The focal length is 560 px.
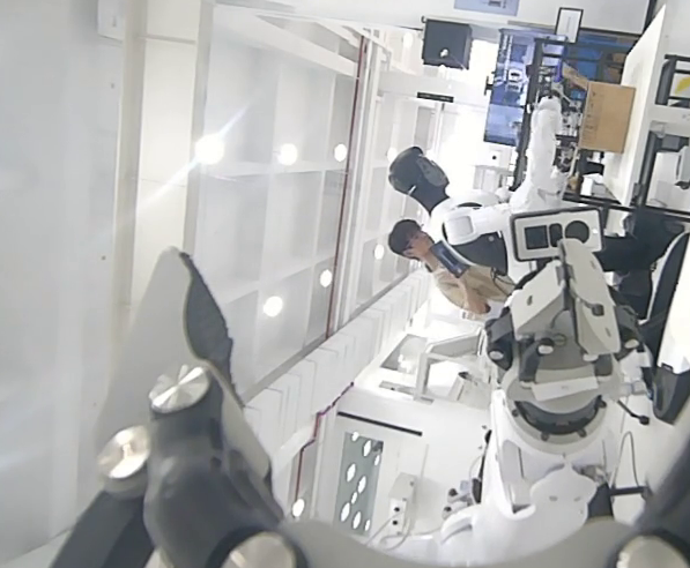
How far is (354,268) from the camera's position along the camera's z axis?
710.3 centimetres

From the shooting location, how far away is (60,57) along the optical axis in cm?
412.3

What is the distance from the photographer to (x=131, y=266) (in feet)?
17.58

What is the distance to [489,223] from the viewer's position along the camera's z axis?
174.7 centimetres

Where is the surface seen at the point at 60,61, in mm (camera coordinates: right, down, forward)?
(-1914, -1632, 4141)

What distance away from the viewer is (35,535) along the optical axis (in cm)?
563.1

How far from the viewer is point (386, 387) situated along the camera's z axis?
21.636ft

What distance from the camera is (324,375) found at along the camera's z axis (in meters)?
6.71

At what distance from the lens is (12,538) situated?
5.40 metres

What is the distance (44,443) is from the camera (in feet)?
17.52
